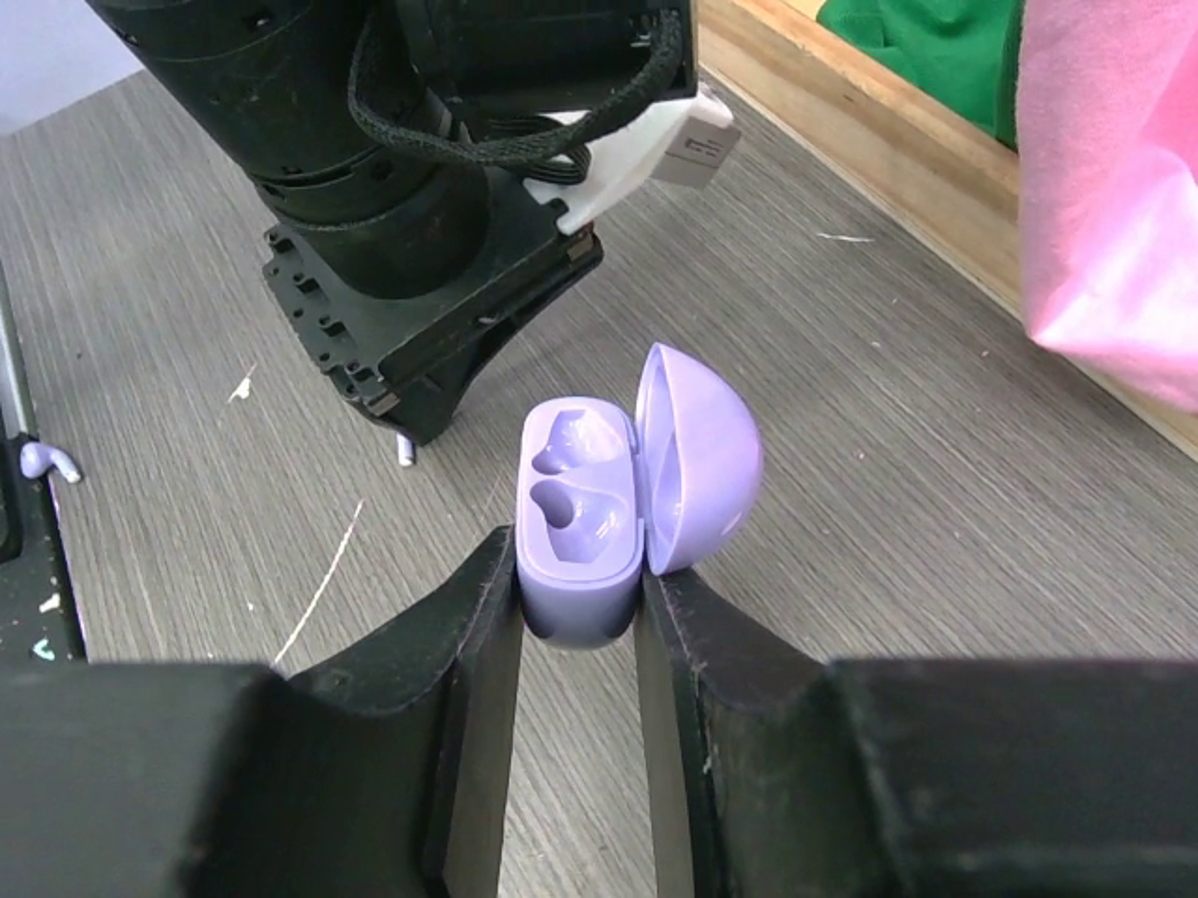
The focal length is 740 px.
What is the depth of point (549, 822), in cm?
24.0
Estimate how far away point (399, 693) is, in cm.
7.0
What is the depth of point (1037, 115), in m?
0.175
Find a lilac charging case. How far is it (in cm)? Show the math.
Pixel: (618, 494)
Edges: (519, 574), (729, 388)
Apparent size = √((729 − 519)² + (574 − 388)²) = 281 px
Physical size ≈ 4.4 cm
Depth = focal length × physical size / apparent size = 740 × 4.4 / 281 = 11.6 cm
